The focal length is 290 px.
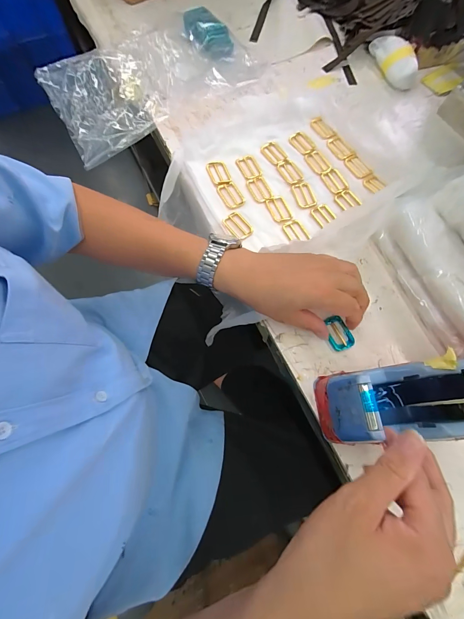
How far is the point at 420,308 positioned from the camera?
1.219ft

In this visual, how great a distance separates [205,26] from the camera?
531mm

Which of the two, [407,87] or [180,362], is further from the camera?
[407,87]

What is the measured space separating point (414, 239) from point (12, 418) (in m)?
0.426

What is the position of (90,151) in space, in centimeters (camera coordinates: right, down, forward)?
(-23.3, -26.0, 46.9)

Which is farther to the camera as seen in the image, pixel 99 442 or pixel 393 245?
pixel 393 245

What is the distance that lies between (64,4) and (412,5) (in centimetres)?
146.6

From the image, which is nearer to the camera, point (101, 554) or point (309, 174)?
point (101, 554)

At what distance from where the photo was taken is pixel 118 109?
496 mm

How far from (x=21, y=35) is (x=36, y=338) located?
5.944 feet

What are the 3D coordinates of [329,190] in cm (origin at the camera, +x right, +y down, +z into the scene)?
(15.4, -18.7, 45.0)

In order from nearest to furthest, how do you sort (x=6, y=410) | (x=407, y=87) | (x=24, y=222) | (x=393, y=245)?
(x=6, y=410) → (x=24, y=222) → (x=393, y=245) → (x=407, y=87)

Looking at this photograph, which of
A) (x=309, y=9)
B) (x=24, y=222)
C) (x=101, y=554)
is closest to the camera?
(x=101, y=554)

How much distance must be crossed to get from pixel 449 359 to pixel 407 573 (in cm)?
18.6

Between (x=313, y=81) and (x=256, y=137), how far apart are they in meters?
0.184

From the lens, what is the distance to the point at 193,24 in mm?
524

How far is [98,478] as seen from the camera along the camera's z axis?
0.234m

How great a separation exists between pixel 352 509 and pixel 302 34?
2.614 ft

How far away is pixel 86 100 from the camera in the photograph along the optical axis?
1.687 ft

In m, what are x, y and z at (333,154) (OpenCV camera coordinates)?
(0.168, -0.257, 0.474)

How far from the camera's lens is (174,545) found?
355 mm

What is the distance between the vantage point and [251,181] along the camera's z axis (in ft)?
1.478

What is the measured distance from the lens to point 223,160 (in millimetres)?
457
